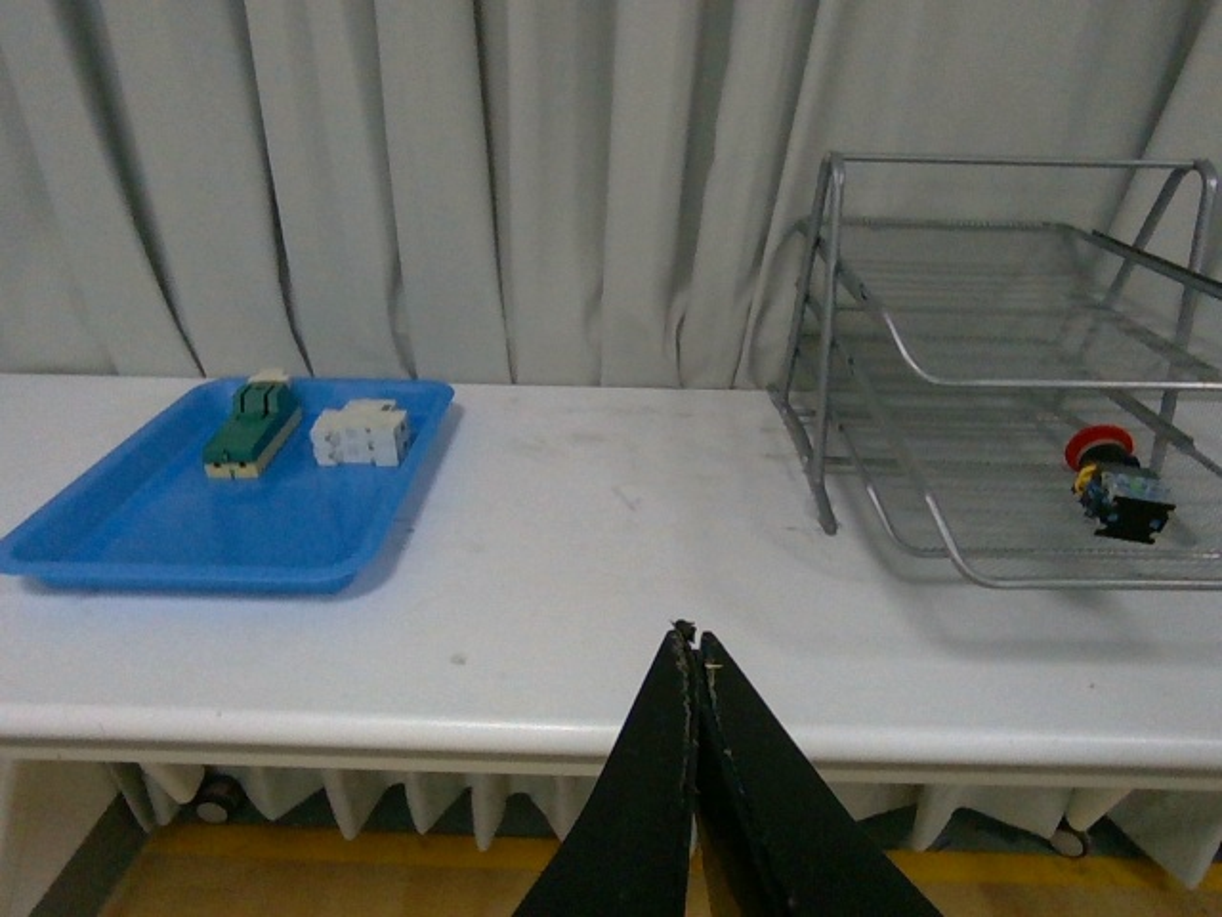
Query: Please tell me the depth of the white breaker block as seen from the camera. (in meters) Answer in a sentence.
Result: The image puts the white breaker block at a depth of 0.658m.
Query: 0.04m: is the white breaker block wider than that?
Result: Yes
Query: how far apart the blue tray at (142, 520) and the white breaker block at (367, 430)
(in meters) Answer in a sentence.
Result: The white breaker block at (367, 430) lies at a distance from the blue tray at (142, 520) of about 0.188m.
